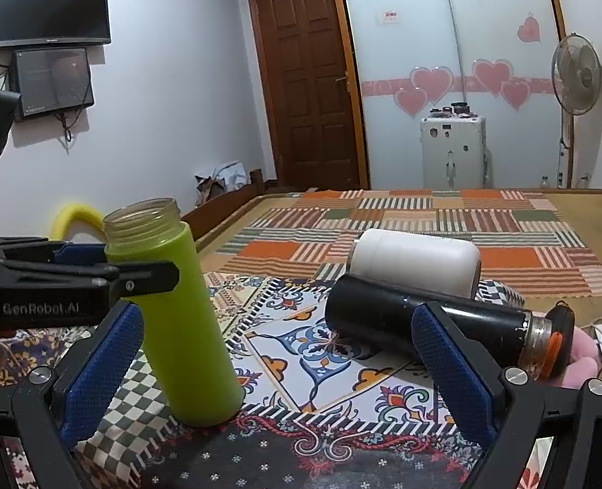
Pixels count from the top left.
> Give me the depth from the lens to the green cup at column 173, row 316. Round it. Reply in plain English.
Depth: 0.20 m.
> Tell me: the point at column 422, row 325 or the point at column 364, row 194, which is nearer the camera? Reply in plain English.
The point at column 422, row 325 is in front.
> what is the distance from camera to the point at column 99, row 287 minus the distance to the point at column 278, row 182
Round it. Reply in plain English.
Approximately -3.02 m.
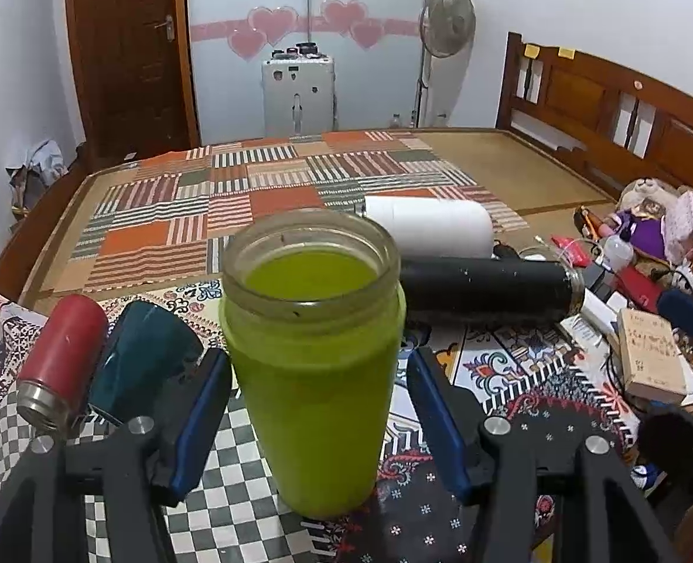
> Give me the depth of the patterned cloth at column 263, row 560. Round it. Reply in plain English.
Depth: 0.17 m.
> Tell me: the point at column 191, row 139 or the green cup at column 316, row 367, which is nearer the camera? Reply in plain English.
The green cup at column 316, row 367 is in front.
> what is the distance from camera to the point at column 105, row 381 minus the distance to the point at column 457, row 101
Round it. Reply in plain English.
Approximately -1.74 m.
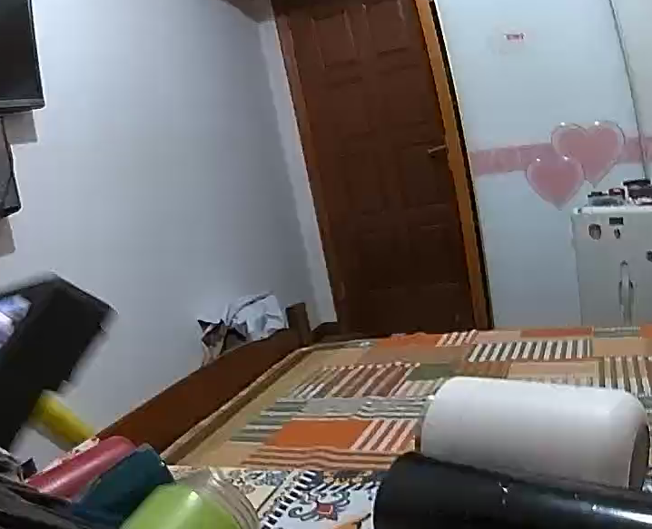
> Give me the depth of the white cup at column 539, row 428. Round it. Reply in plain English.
Depth: 0.29 m.
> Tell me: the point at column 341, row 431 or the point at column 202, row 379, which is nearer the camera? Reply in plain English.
The point at column 341, row 431 is in front.
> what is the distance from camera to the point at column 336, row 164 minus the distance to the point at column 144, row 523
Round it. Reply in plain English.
Approximately 2.84 m.
